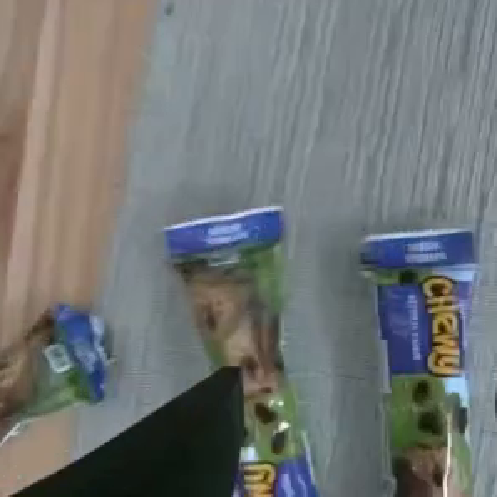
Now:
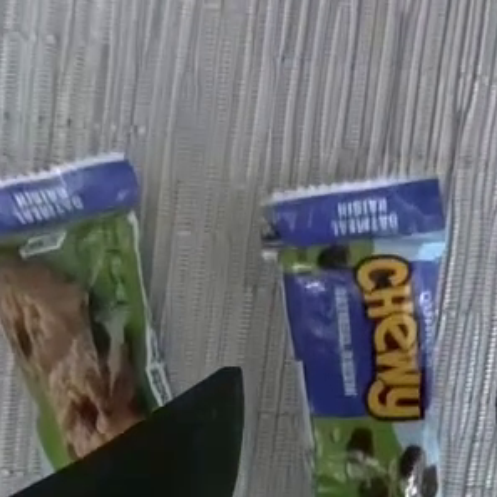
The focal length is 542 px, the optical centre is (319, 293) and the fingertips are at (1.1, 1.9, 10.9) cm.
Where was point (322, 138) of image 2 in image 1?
[398, 202]
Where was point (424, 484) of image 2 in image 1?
[459, 418]
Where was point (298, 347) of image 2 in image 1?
[384, 330]
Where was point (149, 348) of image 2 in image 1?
[283, 329]
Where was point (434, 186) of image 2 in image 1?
[469, 236]
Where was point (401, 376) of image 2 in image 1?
[448, 349]
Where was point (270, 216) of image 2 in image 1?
[367, 249]
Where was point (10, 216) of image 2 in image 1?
[204, 241]
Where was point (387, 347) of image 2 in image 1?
[440, 331]
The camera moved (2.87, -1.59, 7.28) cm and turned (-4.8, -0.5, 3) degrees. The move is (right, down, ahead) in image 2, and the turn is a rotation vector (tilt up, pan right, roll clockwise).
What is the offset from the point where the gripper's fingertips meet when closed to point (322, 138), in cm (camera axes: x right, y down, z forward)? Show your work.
In image 1: (398, 202)
Lens distortion: small
Corrected for the turn = (398, 202) rotated by (4.8, 0.5, -3) degrees = (398, 150)
Disparity in x = 398 - 322 = 76 px
Pixels from centre = 398 - 319 = 79 px
Depth = (focal length * move right - pixels from centre * move ahead) / disparity = (542 * 2.87 - 79 * 7.28) / 76 = (1555.54 - 575.12) / 76 = 980.42 / 76 = 12.9 cm
Right of the camera = (x - centre x) * depth / focal length = (322 - 319) * 12.9 / 542 = 0.1 cm
Down from the camera = (y - centre y) * depth / focal length = (138 - 293) * 12.9 / 542 = -3.7 cm
From the fingertips = (right, down, depth) - fingertips = (0.1, -3.7, 12.9) - (1.1, 1.9, 10.9) = (-1.0, -5.6, 2.0) cm
Would closing now pinch that exact spot? no
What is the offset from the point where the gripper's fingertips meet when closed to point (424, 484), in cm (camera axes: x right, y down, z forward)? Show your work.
In image 1: (459, 418)
Lens distortion: small
Corrected for the turn = (459, 418) rotated by (4.8, 0.5, -3) degrees = (467, 364)
Disparity in y = 364 - 484 = -120 px
Pixels from centre = 364 - 293 = 71 px
Depth = (focal length * move down - pixels from centre * move ahead) / disparity = (542 * (-1.59) - 71 * 7.28) / (-120) = (-861.78 - 516.88) / (-120) = -1378.66 / (-120) = 11.5 cm
Right of the camera = (x - centre x) * depth / focal length = (424 - 319) * 11.5 / 542 = 2.2 cm
Down from the camera = (y - centre y) * depth / focal length = (484 - 293) * 11.5 / 542 = 4.1 cm
From the fingertips = (right, down, depth) - fingertips = (2.2, 4.1, 11.5) - (1.1, 1.9, 10.9) = (1.1, 2.2, 0.6) cm
Would closing now pinch that exact spot? no
